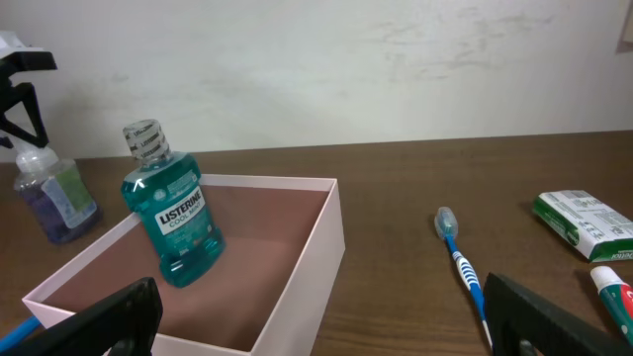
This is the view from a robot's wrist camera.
range to the box seen at (x=591, y=226) from gripper tips ... 341 millimeters
the mouthwash bottle seen at (x=161, y=192) distance from viewpoint ... 298 millimeters
the toothbrush seen at (x=445, y=218) left-right offset ... right 146 millimeters
the toothbrush seen at (x=445, y=218) distance along gripper axis ... 236 millimeters
the mouthwash bottle seen at (x=161, y=192) left-right offset ... left 143 millimeters
